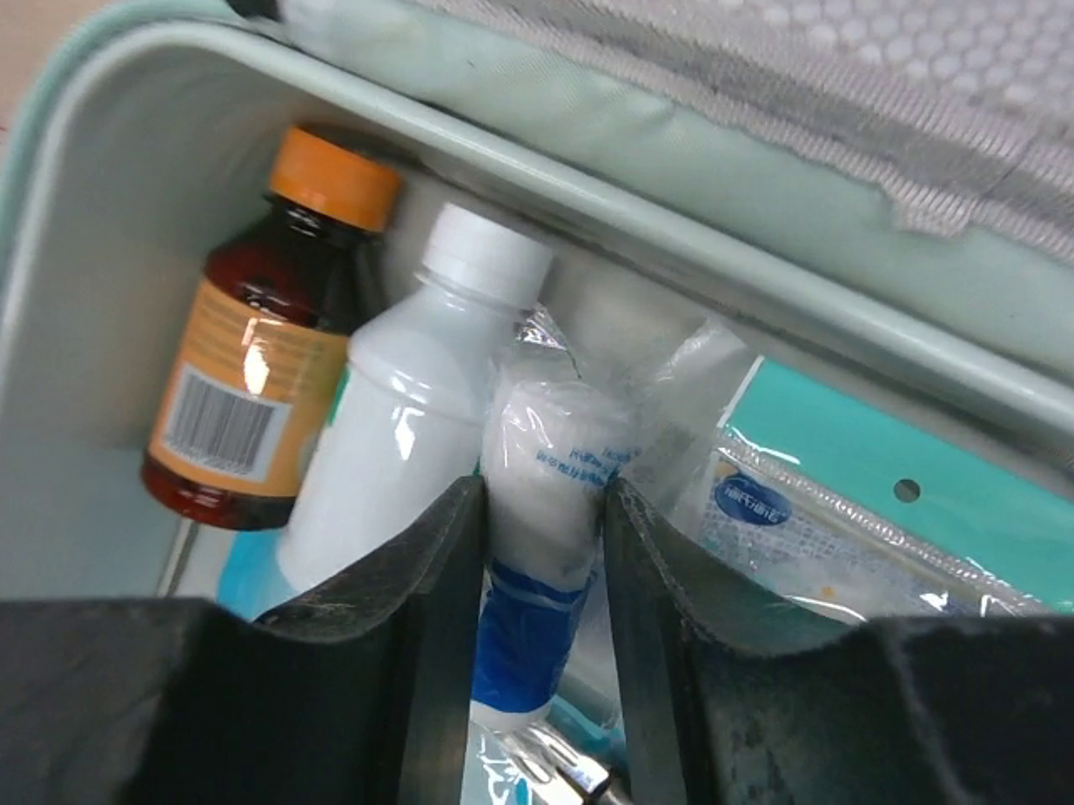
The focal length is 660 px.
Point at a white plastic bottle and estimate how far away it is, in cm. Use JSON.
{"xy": [400, 436], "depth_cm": 14.9}
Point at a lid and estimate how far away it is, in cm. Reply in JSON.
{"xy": [475, 252], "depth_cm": 14.5}
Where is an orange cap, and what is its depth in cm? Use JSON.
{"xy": [319, 175], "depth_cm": 15.3}
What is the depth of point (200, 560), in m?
0.217
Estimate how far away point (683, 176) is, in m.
0.094
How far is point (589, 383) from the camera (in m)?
0.141
